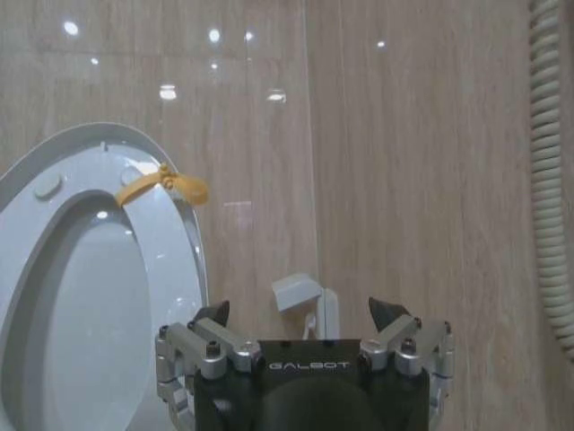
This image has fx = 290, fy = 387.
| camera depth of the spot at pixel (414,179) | 38.1 cm |
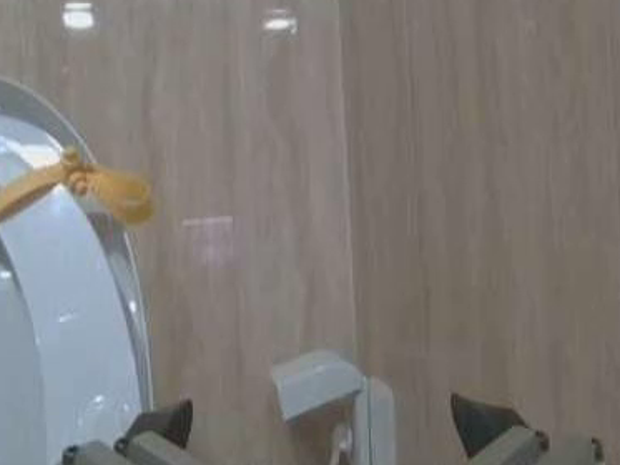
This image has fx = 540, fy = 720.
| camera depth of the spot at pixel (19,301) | 51.0 cm |
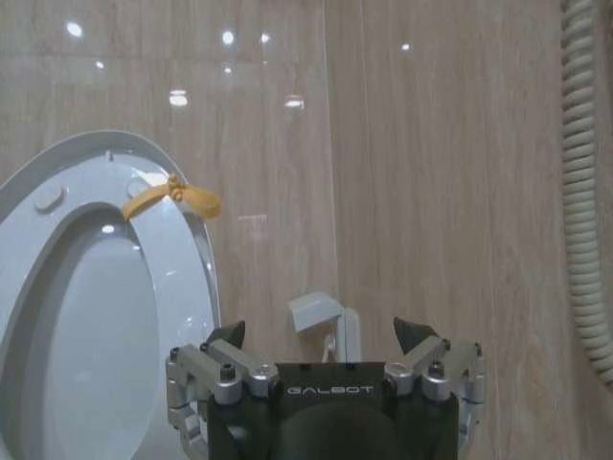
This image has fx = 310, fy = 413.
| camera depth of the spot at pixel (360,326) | 62.5 cm |
